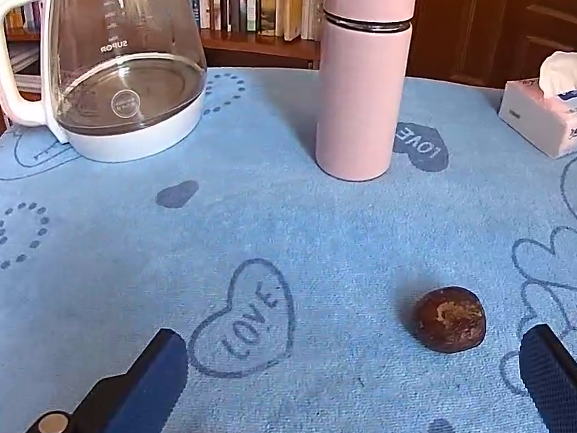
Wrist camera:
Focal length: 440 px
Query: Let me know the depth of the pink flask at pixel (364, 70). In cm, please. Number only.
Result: 29.0
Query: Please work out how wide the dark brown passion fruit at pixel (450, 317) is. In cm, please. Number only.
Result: 3.9
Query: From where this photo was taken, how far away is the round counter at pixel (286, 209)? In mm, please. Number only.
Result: 310
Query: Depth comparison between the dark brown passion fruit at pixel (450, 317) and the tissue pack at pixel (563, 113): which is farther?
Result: tissue pack
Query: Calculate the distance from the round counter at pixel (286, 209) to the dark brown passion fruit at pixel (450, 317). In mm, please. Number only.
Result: 141
